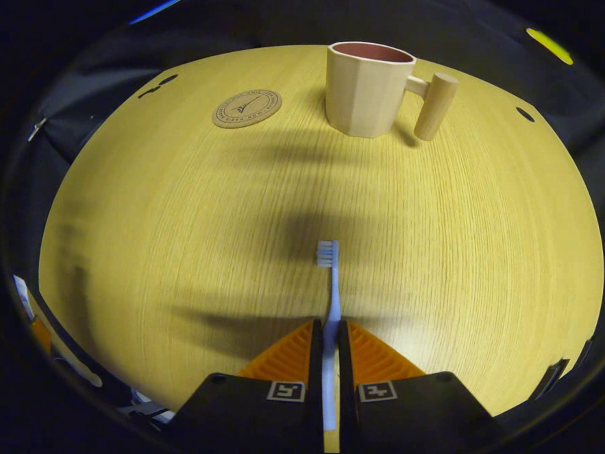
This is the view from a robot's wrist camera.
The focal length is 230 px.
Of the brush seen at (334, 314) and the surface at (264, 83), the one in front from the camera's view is the brush seen at (334, 314).
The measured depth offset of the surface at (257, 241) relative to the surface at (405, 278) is 0.9 inches.
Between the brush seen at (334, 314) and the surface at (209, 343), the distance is 4.1 inches.
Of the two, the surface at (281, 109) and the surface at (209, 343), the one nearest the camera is the surface at (209, 343).
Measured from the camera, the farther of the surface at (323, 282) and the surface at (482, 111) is the surface at (482, 111).
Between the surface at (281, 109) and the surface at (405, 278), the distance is 9.5 inches.
